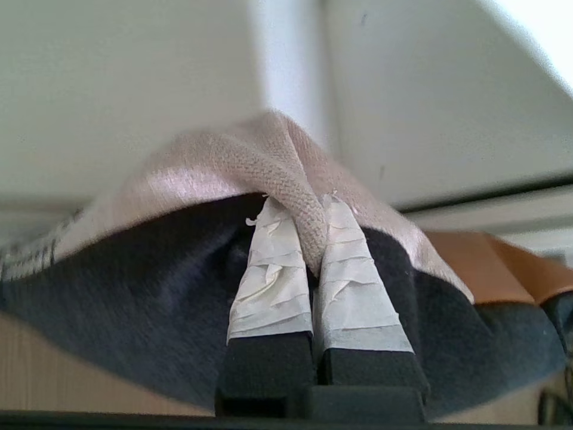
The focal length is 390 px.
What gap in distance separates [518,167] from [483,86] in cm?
12.4

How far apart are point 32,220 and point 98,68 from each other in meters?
0.216

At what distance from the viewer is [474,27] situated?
559mm

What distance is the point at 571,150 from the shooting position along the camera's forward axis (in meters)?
0.473

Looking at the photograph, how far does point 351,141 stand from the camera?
69.1 cm

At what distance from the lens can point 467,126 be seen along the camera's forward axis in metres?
0.557

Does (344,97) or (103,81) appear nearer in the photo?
(103,81)

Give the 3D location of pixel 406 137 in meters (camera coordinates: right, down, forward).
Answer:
(0.188, -0.122, 0.620)

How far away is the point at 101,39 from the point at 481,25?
20.46 inches

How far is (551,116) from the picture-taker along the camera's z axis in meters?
0.489

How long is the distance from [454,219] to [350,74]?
0.318 meters

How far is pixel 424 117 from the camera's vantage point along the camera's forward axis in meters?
0.600

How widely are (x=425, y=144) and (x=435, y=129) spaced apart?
1.01 inches

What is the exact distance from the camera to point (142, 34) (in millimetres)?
550

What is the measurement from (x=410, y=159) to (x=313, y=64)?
0.937ft

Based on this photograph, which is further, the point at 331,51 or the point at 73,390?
the point at 331,51

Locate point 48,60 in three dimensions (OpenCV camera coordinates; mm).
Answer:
(-288, -187, 453)

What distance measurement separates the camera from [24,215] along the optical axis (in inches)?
16.08

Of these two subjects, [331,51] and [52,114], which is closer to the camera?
[52,114]

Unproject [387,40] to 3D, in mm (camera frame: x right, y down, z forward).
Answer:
(167, -289, 653)

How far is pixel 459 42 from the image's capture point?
573 millimetres
